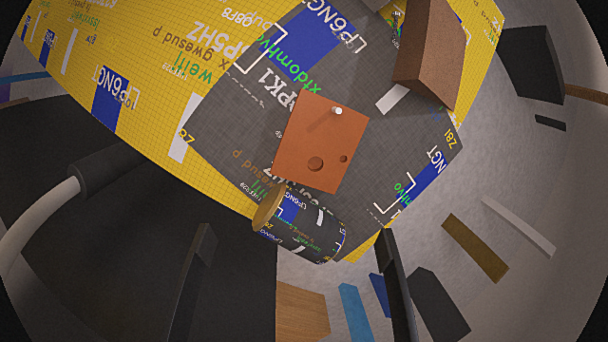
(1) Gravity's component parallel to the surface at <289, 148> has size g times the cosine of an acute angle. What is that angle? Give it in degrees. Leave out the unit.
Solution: 90
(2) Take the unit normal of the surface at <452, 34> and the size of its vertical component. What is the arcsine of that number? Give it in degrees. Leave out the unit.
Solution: 64
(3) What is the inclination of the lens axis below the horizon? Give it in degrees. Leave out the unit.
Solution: 69
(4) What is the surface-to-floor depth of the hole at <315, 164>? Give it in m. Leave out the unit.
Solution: 0.01
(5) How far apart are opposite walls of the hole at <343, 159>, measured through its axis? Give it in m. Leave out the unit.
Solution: 0.01
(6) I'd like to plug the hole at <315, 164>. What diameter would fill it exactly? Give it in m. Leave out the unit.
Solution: 0.02
